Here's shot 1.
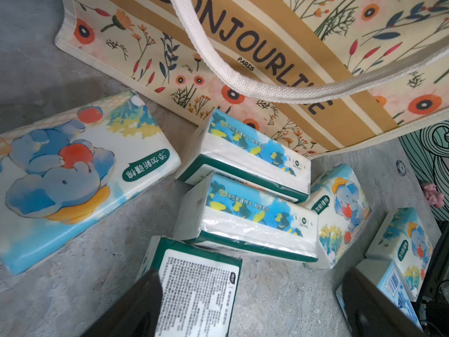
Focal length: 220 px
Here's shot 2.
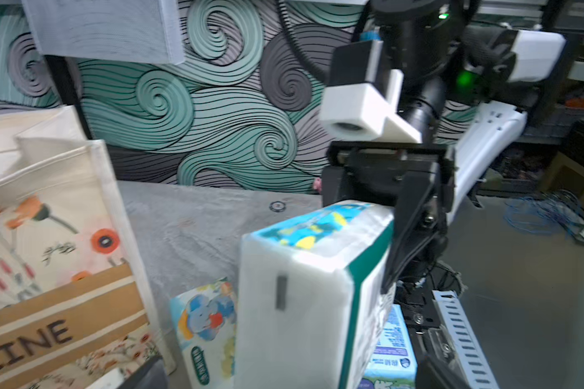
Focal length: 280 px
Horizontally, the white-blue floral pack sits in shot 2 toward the left.
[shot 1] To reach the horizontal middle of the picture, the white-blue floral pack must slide right.
